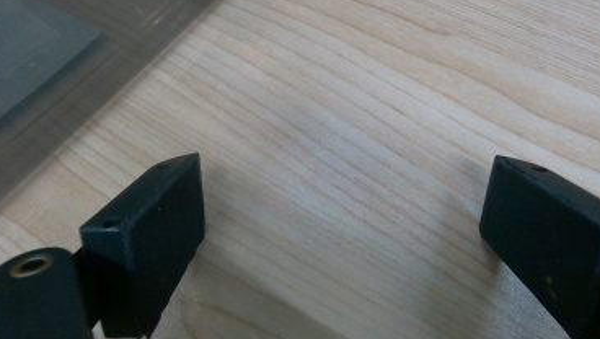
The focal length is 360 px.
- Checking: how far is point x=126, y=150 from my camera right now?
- 11.4 cm
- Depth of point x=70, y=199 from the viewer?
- 10.7 cm
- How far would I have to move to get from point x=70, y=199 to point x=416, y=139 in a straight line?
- 10.8 cm
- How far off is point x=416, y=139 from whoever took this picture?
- 11.3 cm
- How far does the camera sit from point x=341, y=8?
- 14.1 cm
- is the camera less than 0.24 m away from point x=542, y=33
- yes
